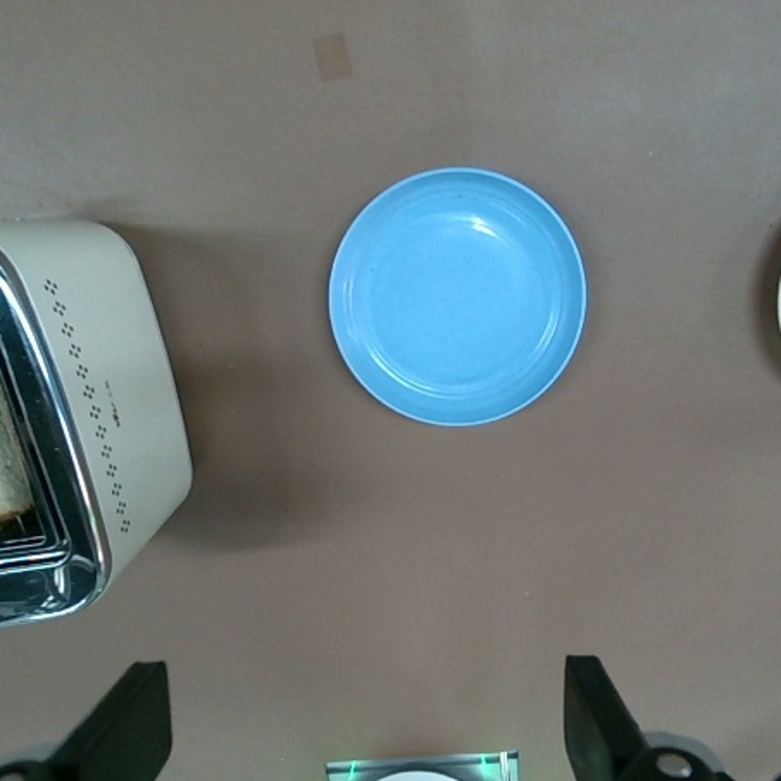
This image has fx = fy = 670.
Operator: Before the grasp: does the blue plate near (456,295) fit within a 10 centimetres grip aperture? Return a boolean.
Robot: false
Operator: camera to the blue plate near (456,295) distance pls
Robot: In this image, the depth of the blue plate near (456,295) is roughly 53.0 centimetres.
